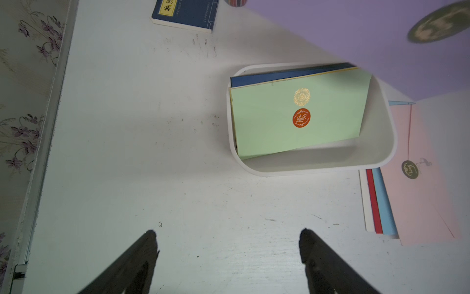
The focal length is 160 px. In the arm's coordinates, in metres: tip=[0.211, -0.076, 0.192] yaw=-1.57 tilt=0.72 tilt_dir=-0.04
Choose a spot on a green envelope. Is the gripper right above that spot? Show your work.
Green envelope: at (267, 127)
Where the gripper would land: (228, 207)
Error right in the picture ≈ 0.058 m
Error up in the picture ≈ 0.113 m
Picture right, in the arm's axes = (cos(yaw), sin(yaw)) = (cos(-1.57), sin(-1.57)) = (0.001, -1.000)
Picture up, in the arm's axes = (-sin(yaw), cos(yaw)) = (1.000, 0.001)
Move = error right × picture right + error up × picture up = 0.058 × (0.001, -1.000) + 0.113 × (1.000, 0.001) = (0.113, -0.058) m
New position = tip + move = (0.211, -0.076) + (0.113, -0.058) = (0.324, -0.134) m
Length of the move = √(0.113² + (-0.058)²) = 0.127 m
Lined up (within 0.02 m)? 0.127 ≥ 0.02, so no
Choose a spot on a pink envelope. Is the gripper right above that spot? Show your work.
Pink envelope: at (427, 203)
Where the gripper would land: (228, 207)
Error right in the picture ≈ 0.333 m
Error up in the picture ≈ 0.005 m
Picture right, in the arm's axes = (cos(yaw), sin(yaw)) = (cos(-1.57), sin(-1.57)) = (0.001, -1.000)
Picture up, in the arm's axes = (-sin(yaw), cos(yaw)) = (1.000, 0.001)
Move = error right × picture right + error up × picture up = 0.333 × (0.001, -1.000) + 0.005 × (1.000, 0.001) = (0.005, -0.333) m
New position = tip + move = (0.211, -0.076) + (0.005, -0.333) = (0.216, -0.409) m
Length of the move = √(0.005² + (-0.333)²) = 0.333 m
Lined up (within 0.02 m)? 0.333 ≥ 0.02, so no
